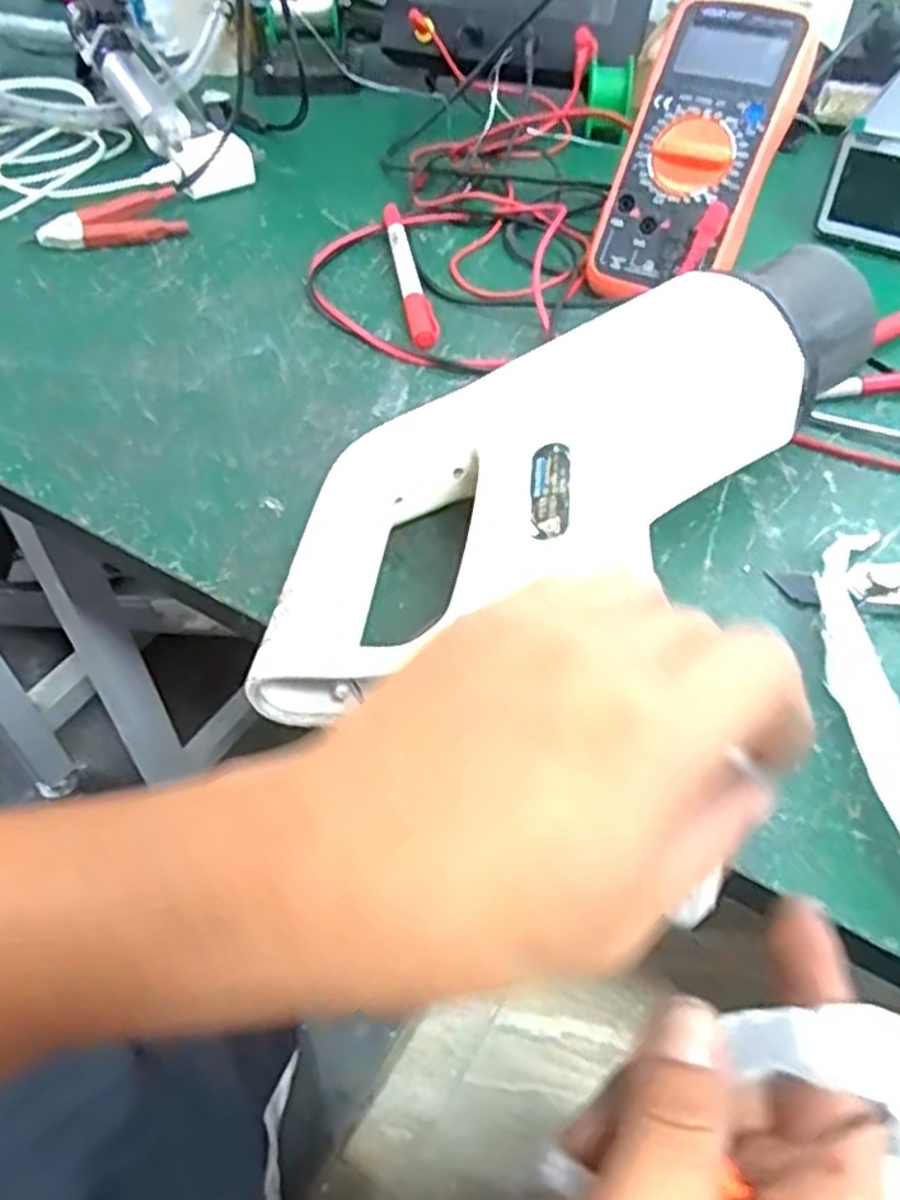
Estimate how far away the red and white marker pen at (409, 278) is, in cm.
49.6
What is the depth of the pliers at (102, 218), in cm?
54.1
